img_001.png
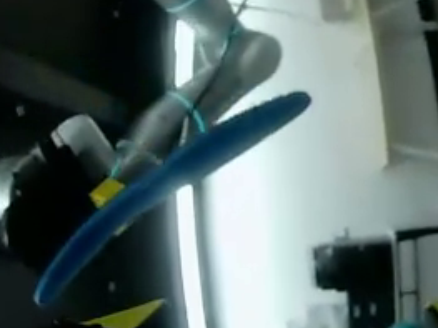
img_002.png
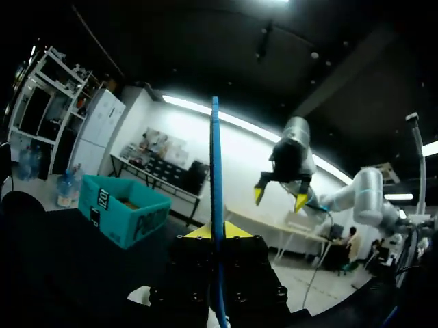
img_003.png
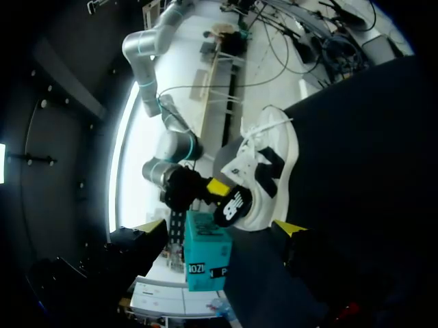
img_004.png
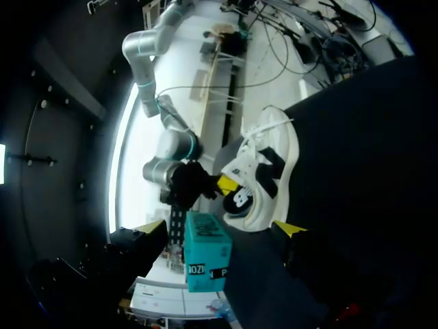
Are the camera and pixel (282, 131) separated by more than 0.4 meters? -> No.
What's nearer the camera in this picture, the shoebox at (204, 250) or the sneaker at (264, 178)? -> The sneaker.
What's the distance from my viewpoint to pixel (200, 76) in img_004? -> 3.31 meters.
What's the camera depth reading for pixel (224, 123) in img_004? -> 3.42 meters.
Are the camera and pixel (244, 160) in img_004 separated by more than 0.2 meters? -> Yes.
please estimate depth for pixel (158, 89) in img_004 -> 3.04 meters.
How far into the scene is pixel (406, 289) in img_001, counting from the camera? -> 2.55 meters.
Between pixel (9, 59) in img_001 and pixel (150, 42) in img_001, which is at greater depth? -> Pixel (150, 42) in img_001.
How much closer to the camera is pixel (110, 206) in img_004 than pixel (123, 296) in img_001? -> 0.91 meters.
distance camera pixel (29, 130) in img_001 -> 2.49 meters.
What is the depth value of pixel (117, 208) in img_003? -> 2.74 meters.
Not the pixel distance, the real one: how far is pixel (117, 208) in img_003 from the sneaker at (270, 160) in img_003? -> 3.69 meters.
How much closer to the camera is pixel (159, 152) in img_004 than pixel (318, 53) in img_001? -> 2.67 meters.
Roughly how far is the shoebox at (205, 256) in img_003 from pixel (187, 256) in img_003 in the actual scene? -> 0.37 meters.
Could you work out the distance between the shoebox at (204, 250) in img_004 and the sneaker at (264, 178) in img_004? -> 0.37 meters.
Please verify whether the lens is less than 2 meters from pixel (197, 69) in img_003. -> No.
